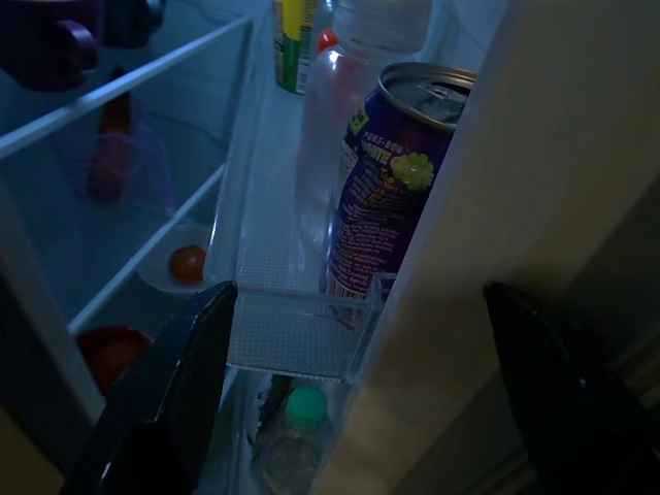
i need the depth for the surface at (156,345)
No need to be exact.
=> 8 cm
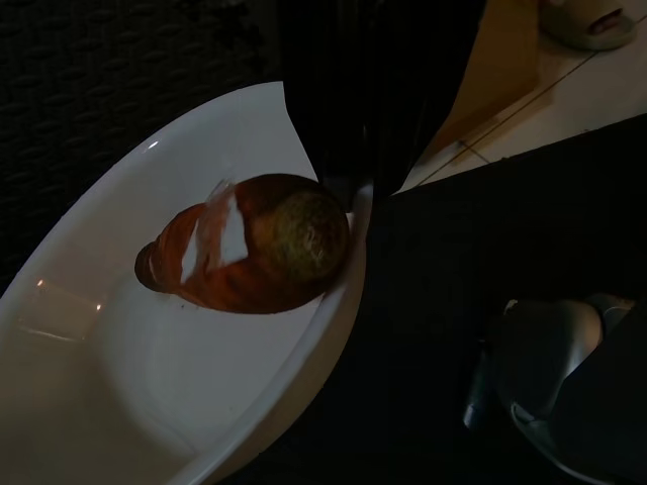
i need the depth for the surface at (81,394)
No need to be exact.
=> 17 cm
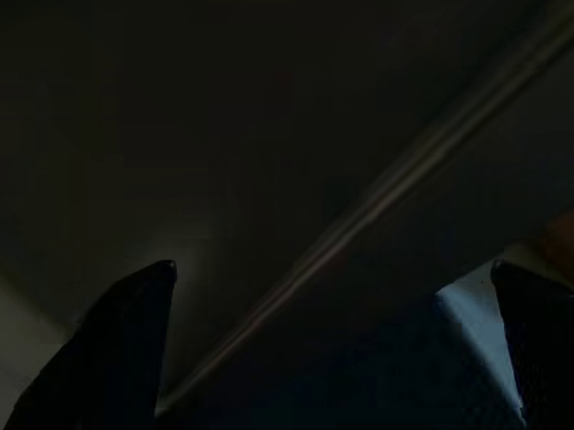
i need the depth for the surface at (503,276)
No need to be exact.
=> 11 cm
